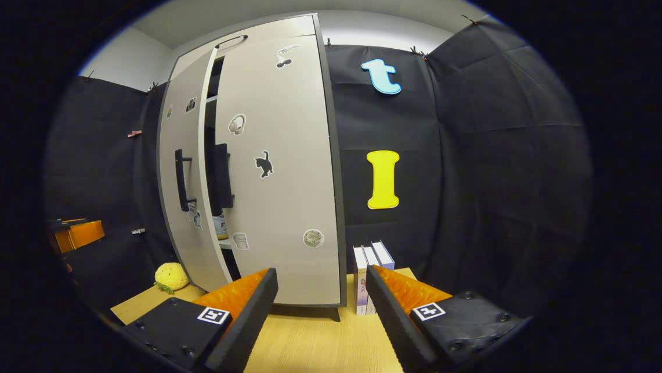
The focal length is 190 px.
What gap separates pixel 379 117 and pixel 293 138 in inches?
25.88

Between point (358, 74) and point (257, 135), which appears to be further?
point (358, 74)

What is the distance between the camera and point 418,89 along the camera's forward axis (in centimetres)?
85.7

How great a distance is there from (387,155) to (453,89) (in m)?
0.57

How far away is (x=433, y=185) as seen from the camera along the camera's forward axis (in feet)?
3.02

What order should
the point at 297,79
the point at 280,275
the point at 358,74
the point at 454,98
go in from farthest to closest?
the point at 358,74
the point at 454,98
the point at 280,275
the point at 297,79

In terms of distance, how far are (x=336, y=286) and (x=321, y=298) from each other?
0.210ft

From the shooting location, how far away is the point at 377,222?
925 mm

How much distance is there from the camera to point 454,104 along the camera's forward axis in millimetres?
710

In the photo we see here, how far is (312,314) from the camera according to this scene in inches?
18.71

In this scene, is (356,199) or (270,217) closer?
(270,217)

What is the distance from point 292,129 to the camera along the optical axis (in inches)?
14.47

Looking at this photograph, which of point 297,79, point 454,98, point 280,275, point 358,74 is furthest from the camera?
point 358,74

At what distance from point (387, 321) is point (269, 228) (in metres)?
0.35

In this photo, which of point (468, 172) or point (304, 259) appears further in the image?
point (468, 172)

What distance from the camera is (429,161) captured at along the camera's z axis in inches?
35.57

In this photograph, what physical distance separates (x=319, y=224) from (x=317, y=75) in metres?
0.39

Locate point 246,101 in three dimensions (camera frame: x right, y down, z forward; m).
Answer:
(-0.192, -0.224, 0.354)

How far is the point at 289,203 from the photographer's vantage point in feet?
1.26

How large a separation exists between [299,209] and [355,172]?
0.55m

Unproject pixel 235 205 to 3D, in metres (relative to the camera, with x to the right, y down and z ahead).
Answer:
(-0.213, 0.049, 0.377)

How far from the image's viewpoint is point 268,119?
362 mm

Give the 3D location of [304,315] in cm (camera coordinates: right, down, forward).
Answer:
(-7.8, 48.4, 46.9)
